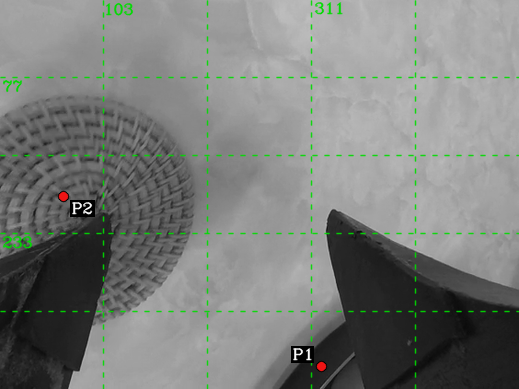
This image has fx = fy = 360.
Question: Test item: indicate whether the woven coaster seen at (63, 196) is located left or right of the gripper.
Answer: left

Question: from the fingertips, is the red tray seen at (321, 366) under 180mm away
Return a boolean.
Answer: true

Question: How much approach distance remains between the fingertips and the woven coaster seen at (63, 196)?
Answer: 5mm

